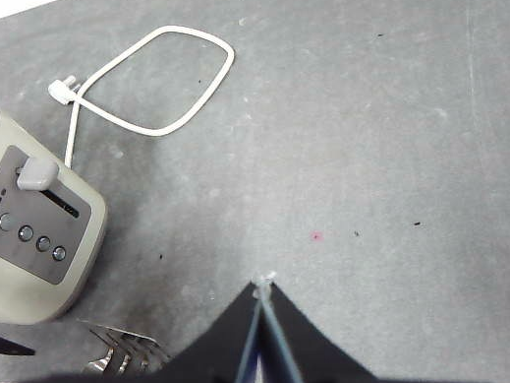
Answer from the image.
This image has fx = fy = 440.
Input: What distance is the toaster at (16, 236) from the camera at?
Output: 35.6 cm.
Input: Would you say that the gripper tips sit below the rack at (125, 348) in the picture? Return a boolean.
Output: False.
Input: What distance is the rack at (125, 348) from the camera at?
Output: 40.4 cm.
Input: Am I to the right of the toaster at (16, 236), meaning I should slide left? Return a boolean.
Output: True
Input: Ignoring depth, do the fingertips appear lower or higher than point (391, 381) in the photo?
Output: Higher.
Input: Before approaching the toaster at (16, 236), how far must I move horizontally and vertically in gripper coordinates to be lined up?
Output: 20.2 cm to the left, 8.1 cm down.
